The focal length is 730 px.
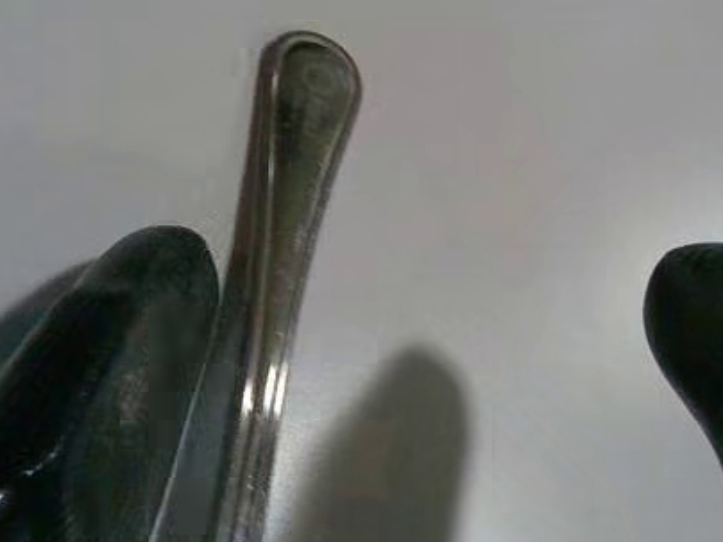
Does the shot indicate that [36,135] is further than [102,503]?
Yes

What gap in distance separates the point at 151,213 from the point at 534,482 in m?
0.074

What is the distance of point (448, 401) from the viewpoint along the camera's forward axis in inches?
4.71

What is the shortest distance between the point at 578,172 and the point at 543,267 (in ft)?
0.103

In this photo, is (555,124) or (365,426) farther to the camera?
(555,124)

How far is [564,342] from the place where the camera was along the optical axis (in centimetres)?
13.6

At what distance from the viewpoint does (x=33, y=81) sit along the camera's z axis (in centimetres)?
11.0

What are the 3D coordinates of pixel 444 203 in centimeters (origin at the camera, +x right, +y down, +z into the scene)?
(1.6, -1.3, 13.9)

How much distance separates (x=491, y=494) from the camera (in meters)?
0.116

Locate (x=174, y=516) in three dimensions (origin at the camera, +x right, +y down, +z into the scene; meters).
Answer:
(-0.023, 0.030, 0.092)

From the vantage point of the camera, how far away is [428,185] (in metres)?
0.138

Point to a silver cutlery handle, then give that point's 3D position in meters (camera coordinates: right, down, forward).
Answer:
(274, 256), at (-0.013, -0.002, 0.113)

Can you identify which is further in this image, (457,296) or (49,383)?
(457,296)

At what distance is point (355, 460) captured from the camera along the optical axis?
108 millimetres

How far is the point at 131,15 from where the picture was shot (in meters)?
0.124

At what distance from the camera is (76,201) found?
10.5 centimetres

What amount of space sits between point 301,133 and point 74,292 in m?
0.061
